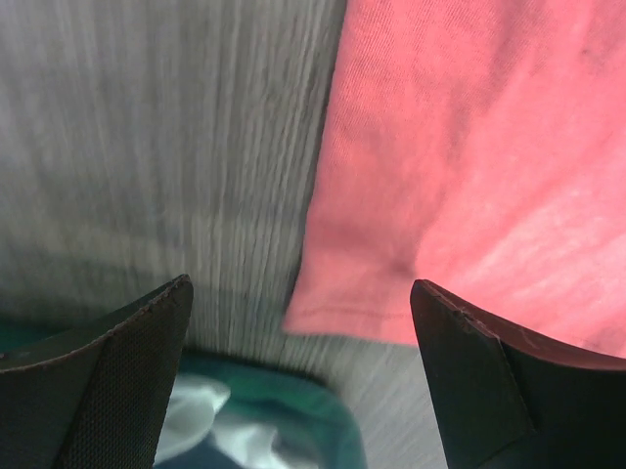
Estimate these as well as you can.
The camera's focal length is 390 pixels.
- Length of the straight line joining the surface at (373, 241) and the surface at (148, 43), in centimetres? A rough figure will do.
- around 10 centimetres
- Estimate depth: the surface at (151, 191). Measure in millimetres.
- around 143 millimetres
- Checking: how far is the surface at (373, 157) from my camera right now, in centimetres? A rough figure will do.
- around 13 centimetres
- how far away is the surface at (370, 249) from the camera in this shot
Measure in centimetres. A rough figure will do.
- around 16 centimetres
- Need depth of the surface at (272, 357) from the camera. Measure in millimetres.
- around 216 millimetres
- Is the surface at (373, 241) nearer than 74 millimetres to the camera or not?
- no
